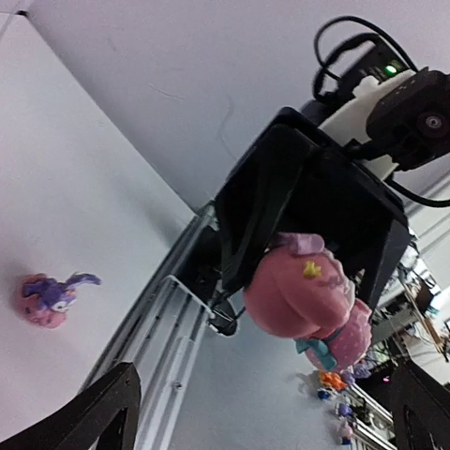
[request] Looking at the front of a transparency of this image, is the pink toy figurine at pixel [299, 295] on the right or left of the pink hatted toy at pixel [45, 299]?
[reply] Right
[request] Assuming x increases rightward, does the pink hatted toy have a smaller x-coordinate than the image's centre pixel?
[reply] Yes
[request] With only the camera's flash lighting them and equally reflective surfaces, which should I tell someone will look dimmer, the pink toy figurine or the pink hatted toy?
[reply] The pink hatted toy
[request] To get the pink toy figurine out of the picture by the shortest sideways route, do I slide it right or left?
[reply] Right
